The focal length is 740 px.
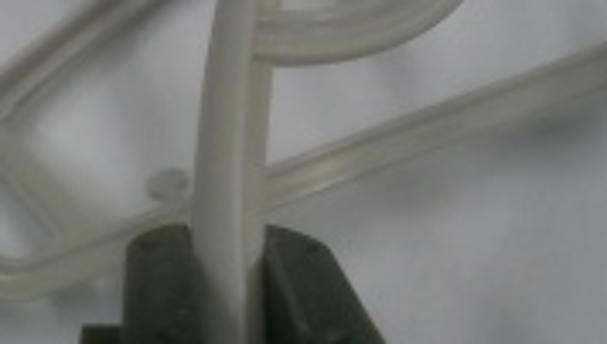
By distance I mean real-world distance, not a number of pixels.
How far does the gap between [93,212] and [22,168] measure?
2.2cm

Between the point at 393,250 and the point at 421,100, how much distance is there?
0.04m

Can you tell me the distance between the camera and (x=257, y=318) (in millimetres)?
84

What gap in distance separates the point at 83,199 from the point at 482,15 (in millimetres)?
121

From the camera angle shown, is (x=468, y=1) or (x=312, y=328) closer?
(x=312, y=328)

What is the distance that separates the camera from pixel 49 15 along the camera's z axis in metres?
0.22

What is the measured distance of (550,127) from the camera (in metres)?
0.21

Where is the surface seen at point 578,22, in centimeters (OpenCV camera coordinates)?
(7.1, -4.0, 22.1)

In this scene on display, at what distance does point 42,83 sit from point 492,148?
0.12 meters

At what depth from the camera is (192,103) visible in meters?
0.21

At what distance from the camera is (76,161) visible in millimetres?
197

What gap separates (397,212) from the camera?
19.4 cm

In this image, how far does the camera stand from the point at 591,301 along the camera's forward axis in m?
0.19

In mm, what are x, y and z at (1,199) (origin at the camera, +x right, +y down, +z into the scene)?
(-82, 7, 191)

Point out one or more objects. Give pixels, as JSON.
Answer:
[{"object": "grey hanger", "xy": [247, 148]}]

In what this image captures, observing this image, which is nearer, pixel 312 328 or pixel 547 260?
pixel 312 328

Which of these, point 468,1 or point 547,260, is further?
point 468,1

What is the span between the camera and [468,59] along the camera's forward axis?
0.21 m
